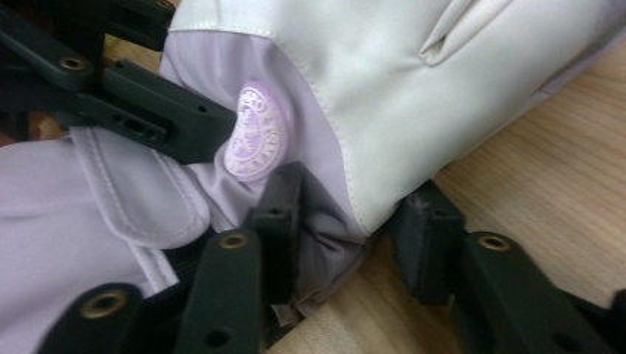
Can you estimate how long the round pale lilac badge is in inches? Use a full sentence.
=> Measured end to end, the round pale lilac badge is approximately 1.0 inches.
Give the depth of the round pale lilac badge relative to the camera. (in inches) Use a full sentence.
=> From the lens, the round pale lilac badge is about 3.5 inches away.
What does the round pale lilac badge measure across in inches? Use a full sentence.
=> For the round pale lilac badge, the width is 0.6 inches.
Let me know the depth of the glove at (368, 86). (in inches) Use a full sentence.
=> The z-distance from the camera to the glove at (368, 86) is 3.1 inches.
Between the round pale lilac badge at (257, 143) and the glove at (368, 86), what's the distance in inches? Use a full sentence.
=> The estimated distance from the glove at (368, 86) to the round pale lilac badge at (257, 143) is 1.3 inches.
